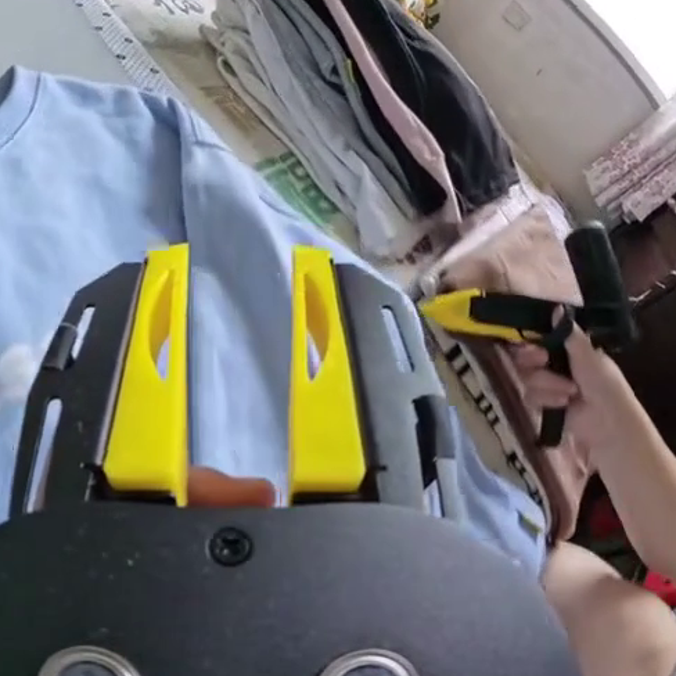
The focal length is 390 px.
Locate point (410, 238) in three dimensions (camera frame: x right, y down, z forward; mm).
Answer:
(76, -97, 389)

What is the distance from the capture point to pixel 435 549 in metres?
0.058

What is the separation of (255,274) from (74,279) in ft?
0.353

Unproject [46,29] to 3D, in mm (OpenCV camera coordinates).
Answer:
(-273, -288, 217)

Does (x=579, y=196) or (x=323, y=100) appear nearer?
(x=323, y=100)

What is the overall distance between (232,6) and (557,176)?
4.330ft

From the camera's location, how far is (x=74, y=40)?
235 mm

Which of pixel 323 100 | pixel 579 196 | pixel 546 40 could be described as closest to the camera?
pixel 323 100

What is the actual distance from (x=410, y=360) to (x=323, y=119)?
340 mm

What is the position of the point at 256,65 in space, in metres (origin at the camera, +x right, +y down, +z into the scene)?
(-0.076, -0.287, 0.338)

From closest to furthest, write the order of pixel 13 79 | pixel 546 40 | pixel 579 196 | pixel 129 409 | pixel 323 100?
pixel 129 409, pixel 13 79, pixel 323 100, pixel 546 40, pixel 579 196

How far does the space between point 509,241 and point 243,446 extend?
1.143ft

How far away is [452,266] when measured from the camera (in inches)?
14.34

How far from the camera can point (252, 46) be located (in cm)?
33.0

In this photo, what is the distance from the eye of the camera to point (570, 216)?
1.222m

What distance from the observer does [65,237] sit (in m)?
0.177

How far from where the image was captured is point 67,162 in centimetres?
18.9

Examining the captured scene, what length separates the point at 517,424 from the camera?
0.393 meters

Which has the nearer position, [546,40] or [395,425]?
[395,425]

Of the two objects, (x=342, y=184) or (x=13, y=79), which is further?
(x=342, y=184)

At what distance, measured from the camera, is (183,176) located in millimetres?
228

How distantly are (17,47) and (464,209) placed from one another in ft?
1.553
